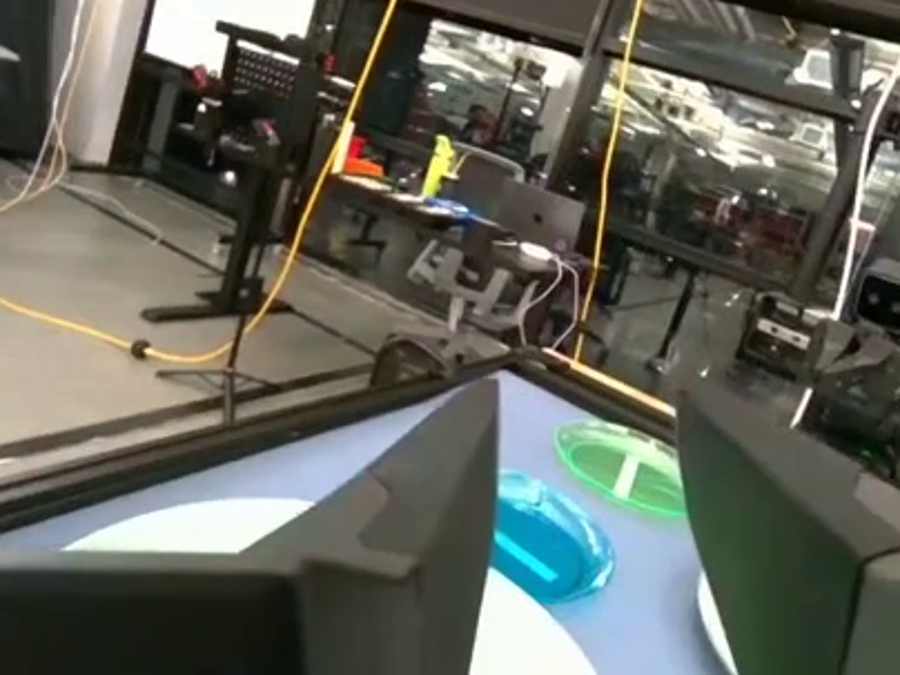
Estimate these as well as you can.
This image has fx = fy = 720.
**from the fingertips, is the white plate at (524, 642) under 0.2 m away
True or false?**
false

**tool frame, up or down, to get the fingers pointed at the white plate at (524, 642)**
down

